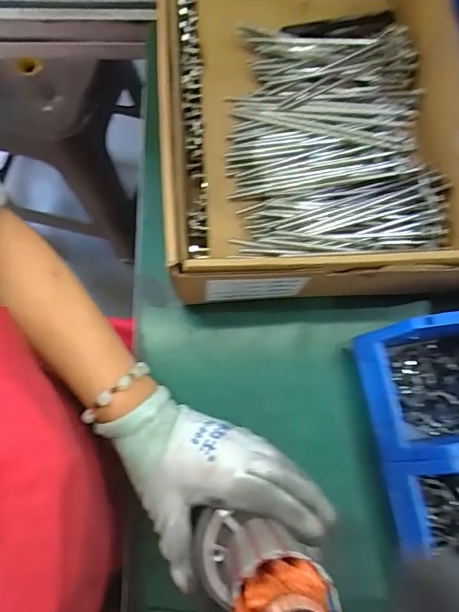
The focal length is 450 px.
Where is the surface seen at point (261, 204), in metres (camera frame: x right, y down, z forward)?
(0.029, -0.091, 0.399)

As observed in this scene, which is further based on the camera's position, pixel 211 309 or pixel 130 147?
pixel 130 147

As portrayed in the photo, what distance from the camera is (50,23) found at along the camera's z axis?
1.733 feet

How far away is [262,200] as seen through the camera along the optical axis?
40.3cm

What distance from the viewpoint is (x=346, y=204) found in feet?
1.322

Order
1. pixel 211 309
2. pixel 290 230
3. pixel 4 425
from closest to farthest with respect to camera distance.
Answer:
pixel 4 425, pixel 290 230, pixel 211 309

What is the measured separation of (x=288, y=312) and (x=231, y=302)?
0.056 meters

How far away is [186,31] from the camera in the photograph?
18.21 inches

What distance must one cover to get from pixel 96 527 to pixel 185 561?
0.217 feet

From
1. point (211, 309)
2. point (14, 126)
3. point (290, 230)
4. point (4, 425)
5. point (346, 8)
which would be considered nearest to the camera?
point (4, 425)

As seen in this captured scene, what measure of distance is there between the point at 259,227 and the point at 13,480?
0.269 m

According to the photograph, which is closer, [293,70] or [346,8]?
[293,70]

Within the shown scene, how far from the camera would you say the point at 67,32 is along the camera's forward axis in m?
0.539

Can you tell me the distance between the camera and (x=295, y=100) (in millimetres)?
430

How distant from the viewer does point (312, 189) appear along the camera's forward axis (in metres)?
0.404

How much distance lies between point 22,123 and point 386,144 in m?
0.697

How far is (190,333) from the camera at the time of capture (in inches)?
16.86

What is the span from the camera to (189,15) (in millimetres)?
465

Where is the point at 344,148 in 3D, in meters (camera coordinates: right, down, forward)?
(0.107, -0.147, 0.418)

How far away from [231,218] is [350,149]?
0.130 m

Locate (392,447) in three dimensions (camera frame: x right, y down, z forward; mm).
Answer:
(132, 115, 364)

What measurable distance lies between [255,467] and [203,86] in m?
0.350

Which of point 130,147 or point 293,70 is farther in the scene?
point 130,147
